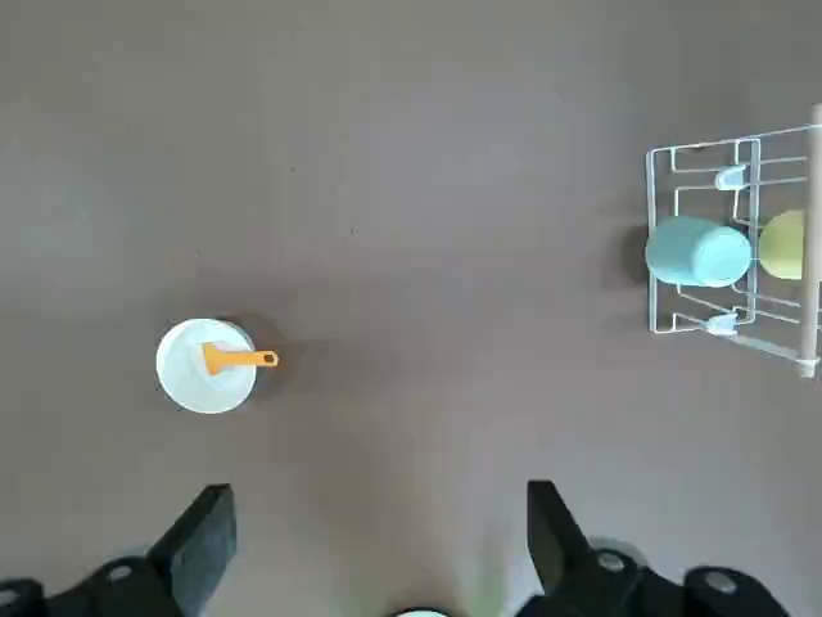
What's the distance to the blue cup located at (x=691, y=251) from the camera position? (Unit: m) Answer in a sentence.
The estimated depth of the blue cup located at (x=691, y=251) from the camera is 0.486 m.
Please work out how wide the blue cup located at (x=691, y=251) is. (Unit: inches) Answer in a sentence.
In reality, the blue cup located at (x=691, y=251) is 2.7 in wide.
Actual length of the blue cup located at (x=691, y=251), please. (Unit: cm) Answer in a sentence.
From one end to the other, the blue cup located at (x=691, y=251) is roughly 11.1 cm.
